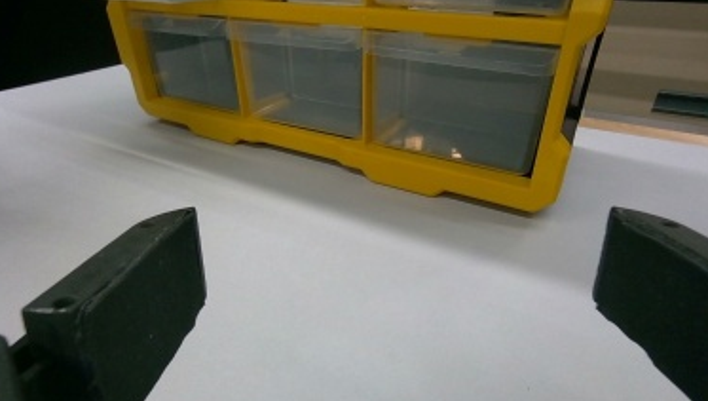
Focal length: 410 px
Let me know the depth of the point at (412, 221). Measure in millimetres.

Its depth is about 264 millimetres.

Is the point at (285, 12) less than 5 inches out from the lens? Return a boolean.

False

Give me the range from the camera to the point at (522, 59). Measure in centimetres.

Maybe 22 centimetres.

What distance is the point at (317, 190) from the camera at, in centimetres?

That's 30 centimetres.

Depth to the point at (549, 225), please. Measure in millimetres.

Close to 259 millimetres.

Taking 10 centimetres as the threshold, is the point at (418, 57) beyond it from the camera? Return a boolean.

True

